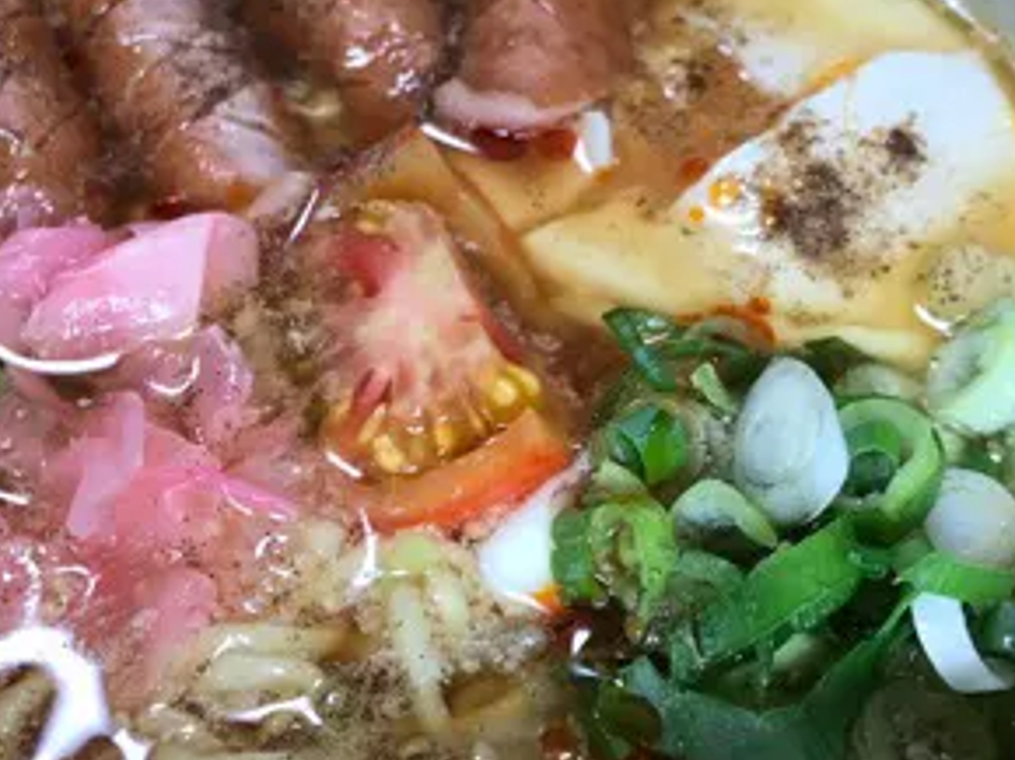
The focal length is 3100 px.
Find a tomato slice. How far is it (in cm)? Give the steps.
Position in the image: (428, 376)
Endpoints: (365, 201), (474, 520)
Apparent span = √((474 − 365)² + (520 − 201)²) = 337 px
True span ≈ 2.9 cm
Depth = focal length × true span ÷ apparent span = 3100 × 2.9 ÷ 337 = 26.7 cm
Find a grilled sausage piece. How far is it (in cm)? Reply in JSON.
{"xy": [159, 47], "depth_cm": 28.9}
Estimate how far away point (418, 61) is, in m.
0.293
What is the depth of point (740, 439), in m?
0.254
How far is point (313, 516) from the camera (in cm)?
26.4
